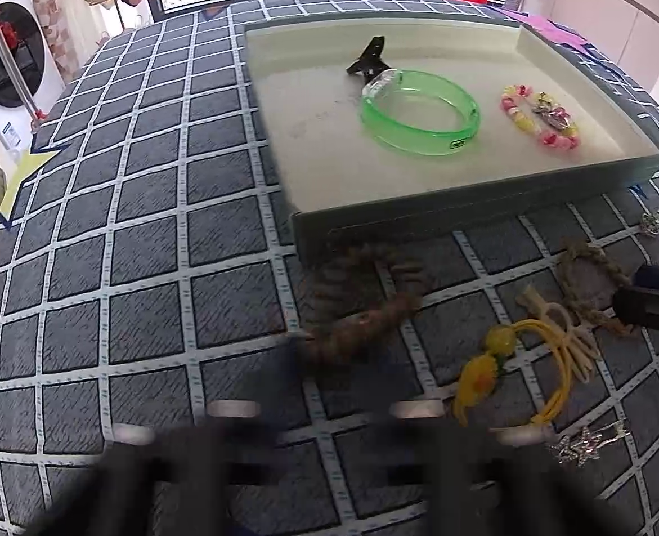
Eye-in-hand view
### From the camera's viewpoint, is the point at 298,376 closer in than the point at 62,65?
A. Yes
B. No
A. Yes

### From the camera's viewpoint, is the point at 131,14 closer in than the point at 96,378?
A. Yes
B. No
B. No

### What's the distance from my viewpoint to the point at 46,363?
A. 7 centimeters
B. 12 centimeters
C. 38 centimeters
D. 21 centimeters
B. 12 centimeters

### What's the range from the camera to the point at 421,271?
A. 15 centimeters
B. 22 centimeters
A. 15 centimeters

### If I drew a straight line from the point at 46,363 to the point at 298,376, how long would it be?
A. 6 centimeters
B. 18 centimeters
C. 12 centimeters
D. 8 centimeters
C. 12 centimeters

